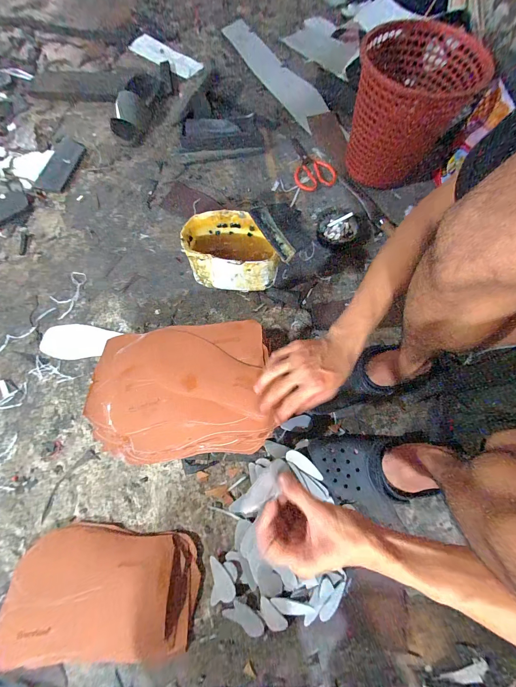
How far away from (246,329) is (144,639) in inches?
21.31

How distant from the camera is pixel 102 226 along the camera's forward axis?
71.8 centimetres

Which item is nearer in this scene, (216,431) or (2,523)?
(216,431)

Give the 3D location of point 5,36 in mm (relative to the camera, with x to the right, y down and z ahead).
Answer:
(-942, -1146, 1023)

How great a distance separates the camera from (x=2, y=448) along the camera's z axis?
1.787ft

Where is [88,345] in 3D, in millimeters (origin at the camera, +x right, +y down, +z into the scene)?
(-379, 5, 613)

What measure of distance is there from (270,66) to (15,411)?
1.199m

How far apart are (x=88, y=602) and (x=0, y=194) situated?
0.977 meters

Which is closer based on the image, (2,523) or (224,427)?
(224,427)

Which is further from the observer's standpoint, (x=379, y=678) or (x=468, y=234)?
(x=379, y=678)

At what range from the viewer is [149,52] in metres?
0.959

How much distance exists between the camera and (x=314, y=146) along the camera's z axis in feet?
2.655

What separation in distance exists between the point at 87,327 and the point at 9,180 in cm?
54.9

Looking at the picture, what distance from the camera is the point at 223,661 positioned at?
0.468 m

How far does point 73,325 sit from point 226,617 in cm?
64.8

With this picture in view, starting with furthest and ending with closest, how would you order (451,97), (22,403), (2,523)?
(451,97)
(22,403)
(2,523)

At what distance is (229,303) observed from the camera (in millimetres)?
643

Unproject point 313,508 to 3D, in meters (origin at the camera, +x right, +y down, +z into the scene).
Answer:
(0.061, 0.182, 0.303)

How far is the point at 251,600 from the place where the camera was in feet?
1.540

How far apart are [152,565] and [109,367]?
0.350 meters

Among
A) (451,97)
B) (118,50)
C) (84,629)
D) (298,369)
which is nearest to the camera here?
(298,369)

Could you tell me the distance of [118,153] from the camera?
808 millimetres

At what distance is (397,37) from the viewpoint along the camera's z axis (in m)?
0.621
